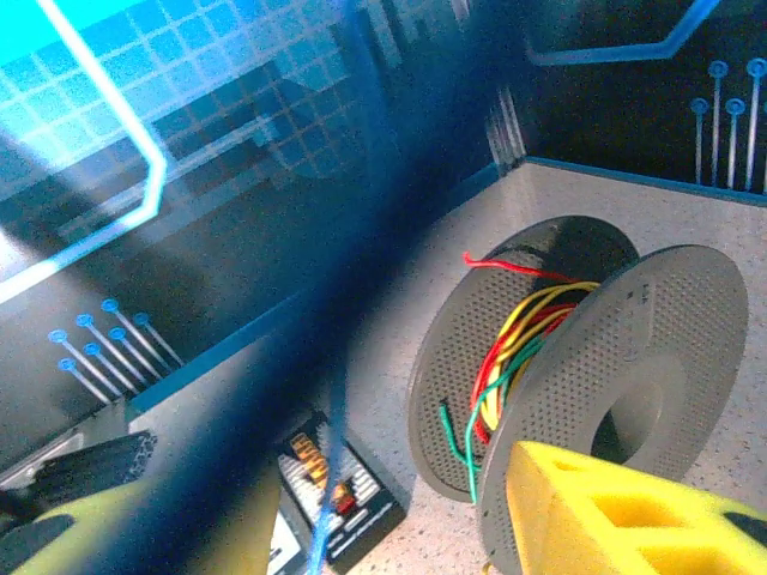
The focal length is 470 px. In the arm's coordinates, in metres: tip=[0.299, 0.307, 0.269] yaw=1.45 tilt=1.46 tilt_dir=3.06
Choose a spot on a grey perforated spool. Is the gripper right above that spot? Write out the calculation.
Grey perforated spool: pixel (695, 347)
Going straight down, the gripper lands: below the image
Error right in the image ≈ 0.124 m
Error up in the image ≈ 0.131 m
Image right, in the arm's axes = (cos(yaw), sin(yaw)) = (cos(1.45), sin(1.45)) = (0.121, 0.993)
Image up, in the arm's axes = (-sin(yaw), cos(yaw)) = (-0.993, 0.121)
Move = error right × image right + error up × image up = 0.124 × (0.121, 0.993) + 0.131 × (-0.993, 0.121) = (-0.115, 0.139) m
New position = tip + move = (0.299, 0.307) + (-0.115, 0.139) = (0.184, 0.446) m
Distance to move = √((-0.115)² + 0.139²) = 0.180 m
Lined up (within 0.02 m)? 0.180 ≥ 0.02, so no
